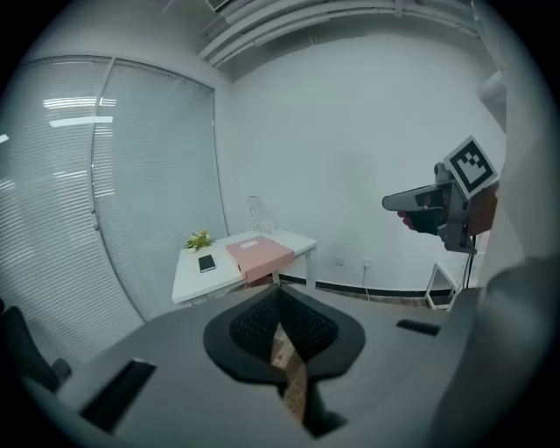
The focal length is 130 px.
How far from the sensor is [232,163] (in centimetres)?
140.8

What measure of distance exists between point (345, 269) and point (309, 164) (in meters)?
1.043

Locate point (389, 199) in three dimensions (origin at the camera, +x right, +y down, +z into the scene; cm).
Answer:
(17.3, -3.7, 17.2)

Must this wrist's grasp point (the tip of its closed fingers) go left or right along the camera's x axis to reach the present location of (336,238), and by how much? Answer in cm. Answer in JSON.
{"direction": "right", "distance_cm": 50.3}

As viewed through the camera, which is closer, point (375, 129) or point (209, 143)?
point (375, 129)

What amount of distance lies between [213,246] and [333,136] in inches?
51.23

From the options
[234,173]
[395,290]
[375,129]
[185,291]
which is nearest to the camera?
[185,291]

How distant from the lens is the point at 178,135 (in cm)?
86.4

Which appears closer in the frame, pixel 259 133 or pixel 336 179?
pixel 336 179

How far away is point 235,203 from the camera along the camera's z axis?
1.454m

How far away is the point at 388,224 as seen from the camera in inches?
36.01

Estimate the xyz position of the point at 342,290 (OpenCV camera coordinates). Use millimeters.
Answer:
(635, 696, 1193)

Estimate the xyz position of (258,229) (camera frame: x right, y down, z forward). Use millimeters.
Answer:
(-177, 59, 1054)

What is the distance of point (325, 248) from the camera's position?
1210 mm

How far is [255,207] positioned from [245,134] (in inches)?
38.46

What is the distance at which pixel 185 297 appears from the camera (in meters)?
0.405

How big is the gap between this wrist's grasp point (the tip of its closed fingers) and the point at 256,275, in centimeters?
44.0

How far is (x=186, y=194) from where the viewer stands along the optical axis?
3.298 feet

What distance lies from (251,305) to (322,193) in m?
1.157

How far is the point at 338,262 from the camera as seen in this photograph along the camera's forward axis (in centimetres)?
118.4

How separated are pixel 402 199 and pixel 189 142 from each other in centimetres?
149.4

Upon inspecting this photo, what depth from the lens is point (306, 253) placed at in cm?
78.9

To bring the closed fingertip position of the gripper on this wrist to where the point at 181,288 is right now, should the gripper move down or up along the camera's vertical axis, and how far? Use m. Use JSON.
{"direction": "down", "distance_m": 0.221}

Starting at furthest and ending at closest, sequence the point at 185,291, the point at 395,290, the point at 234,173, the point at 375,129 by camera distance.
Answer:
the point at 234,173, the point at 395,290, the point at 375,129, the point at 185,291

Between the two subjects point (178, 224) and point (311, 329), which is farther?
point (178, 224)

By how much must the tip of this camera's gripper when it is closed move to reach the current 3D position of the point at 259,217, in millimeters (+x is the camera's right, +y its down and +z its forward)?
(-172, -92, 905)

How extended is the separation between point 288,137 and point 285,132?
65 millimetres
